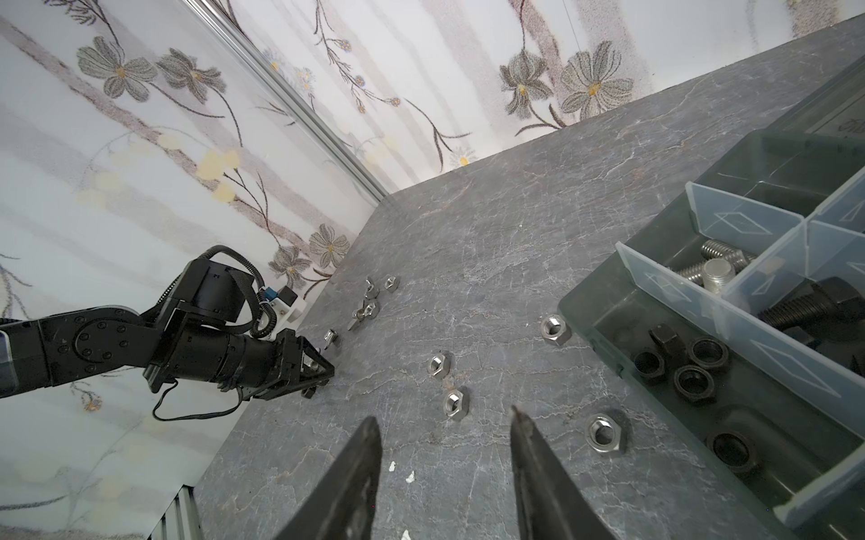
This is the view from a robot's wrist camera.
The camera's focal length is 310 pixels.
Gripper needs to go left or right to reach the organizer box at [603, 299]? Format: JSON
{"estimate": "right"}
From the tips of the fingers, how far is it to the black screw at [806, 304] in cm? Roughly is fine. Format: JSON
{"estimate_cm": 23}
Teleop check — nudging the hand 20 centimeters forward, would it still be short of the organizer box at [603, 299]? Format: JSON
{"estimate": false}
